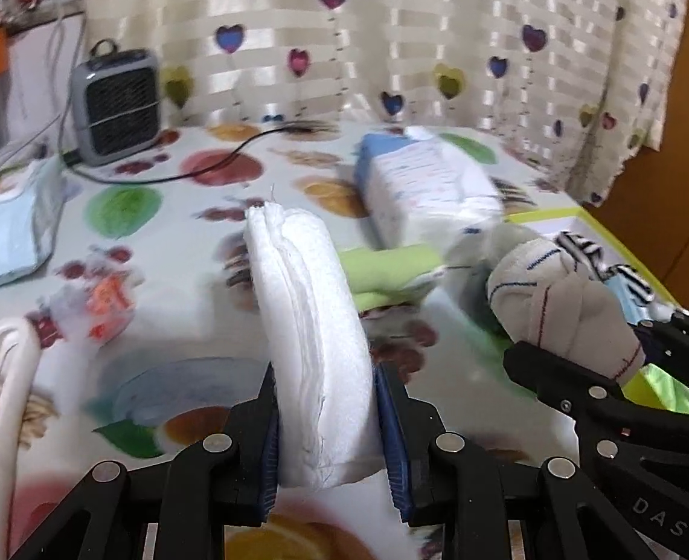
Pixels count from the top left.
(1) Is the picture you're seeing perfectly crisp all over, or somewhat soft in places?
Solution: Somewhat soft in places
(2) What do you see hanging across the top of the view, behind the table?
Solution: A curtain with heart patterns
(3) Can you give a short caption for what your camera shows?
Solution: Gripper holding a folded white cloth over a fruit-print table
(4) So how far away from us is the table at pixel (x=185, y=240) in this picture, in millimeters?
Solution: approximately 288 mm
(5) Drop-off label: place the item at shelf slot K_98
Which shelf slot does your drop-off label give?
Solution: K_98
